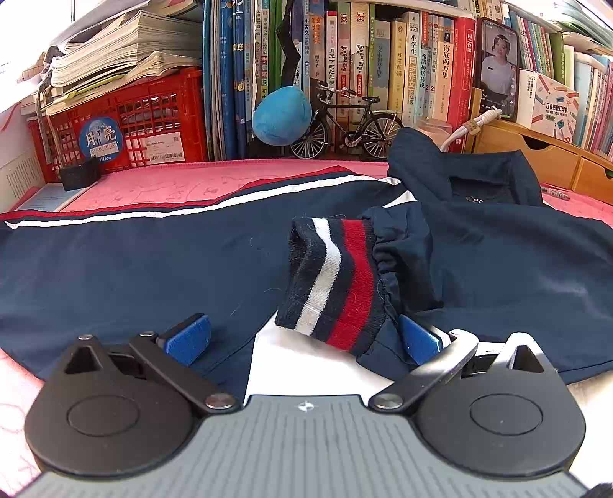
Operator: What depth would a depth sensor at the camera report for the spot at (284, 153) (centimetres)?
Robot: 36.9 centimeters.
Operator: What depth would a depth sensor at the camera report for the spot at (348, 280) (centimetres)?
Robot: 13.8 centimeters.
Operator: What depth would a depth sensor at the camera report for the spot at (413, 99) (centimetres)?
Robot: 35.1 centimeters.
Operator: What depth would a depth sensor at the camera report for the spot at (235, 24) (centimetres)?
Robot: 26.4 centimeters.
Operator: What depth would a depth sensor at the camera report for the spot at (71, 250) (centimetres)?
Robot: 20.7 centimeters.
